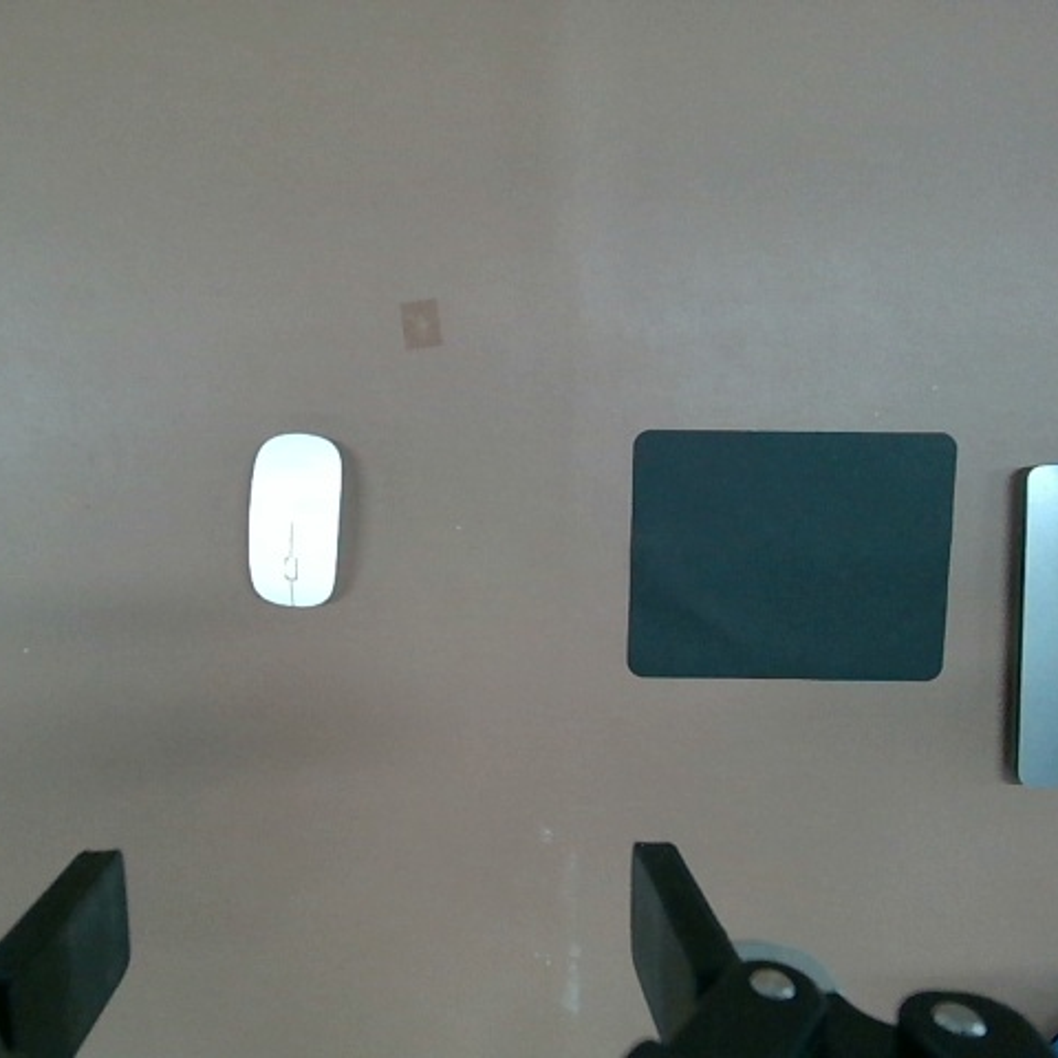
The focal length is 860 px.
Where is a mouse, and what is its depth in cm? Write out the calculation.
Location: (294, 490)
Edge pixels: (290, 604), (299, 433)
Size in the image = √((299 − 290)² + (604 − 433)²) = 171 px
Physical size ≈ 11.3 cm
Depth = focal length × physical size / size in the image = 860 × 11.3 / 171 = 56.8 cm
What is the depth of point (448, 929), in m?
0.594
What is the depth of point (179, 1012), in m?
0.609
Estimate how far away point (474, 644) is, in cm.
57.0
